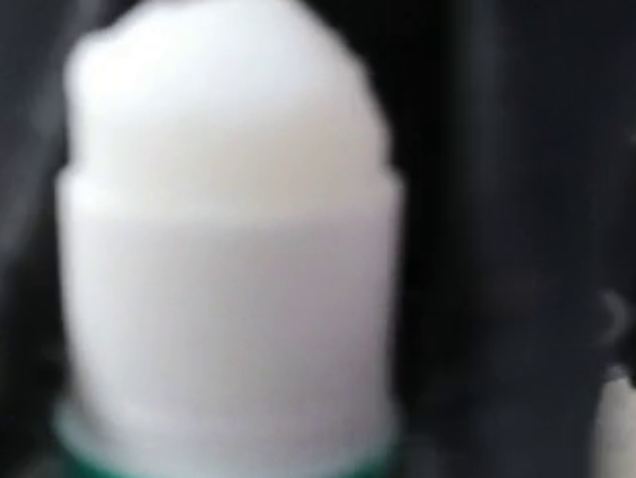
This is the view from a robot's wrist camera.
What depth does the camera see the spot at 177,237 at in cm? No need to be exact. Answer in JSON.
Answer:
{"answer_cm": 5}
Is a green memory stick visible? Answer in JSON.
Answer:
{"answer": false}
